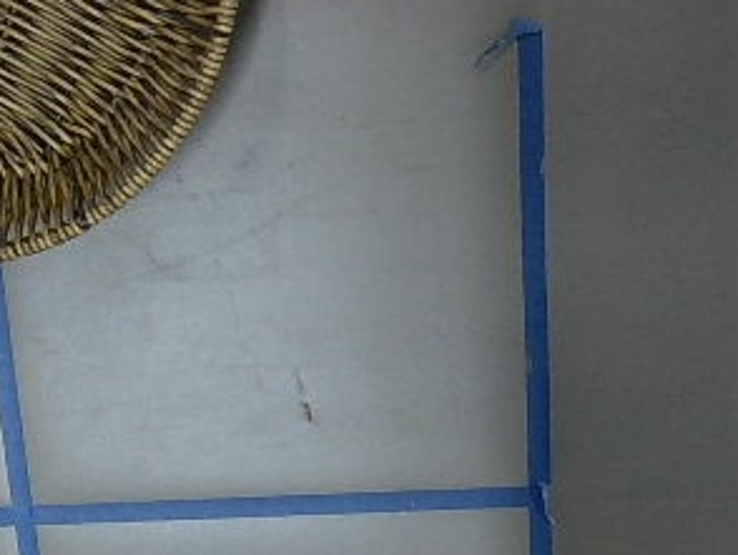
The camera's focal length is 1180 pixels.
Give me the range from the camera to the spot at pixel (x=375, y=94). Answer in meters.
0.488 m.
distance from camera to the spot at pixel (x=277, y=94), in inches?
19.2 in.
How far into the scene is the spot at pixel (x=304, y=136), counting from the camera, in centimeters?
49.3 cm.
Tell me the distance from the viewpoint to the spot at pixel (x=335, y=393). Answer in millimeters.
515 mm.
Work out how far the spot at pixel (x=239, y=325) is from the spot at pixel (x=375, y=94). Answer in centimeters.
11.5 cm.
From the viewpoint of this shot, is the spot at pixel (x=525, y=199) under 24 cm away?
No.
